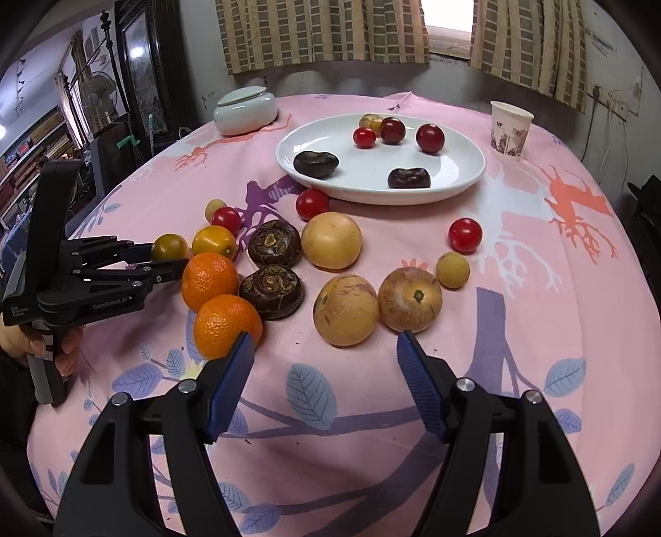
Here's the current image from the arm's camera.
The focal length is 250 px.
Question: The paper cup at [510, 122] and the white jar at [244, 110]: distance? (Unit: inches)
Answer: 18.1 in

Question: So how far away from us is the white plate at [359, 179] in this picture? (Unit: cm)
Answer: 26.5 cm

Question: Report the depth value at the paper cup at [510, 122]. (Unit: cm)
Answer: 24.2 cm

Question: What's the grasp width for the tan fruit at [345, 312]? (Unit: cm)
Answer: 3.7 cm

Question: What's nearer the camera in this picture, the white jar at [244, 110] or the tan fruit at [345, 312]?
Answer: The tan fruit

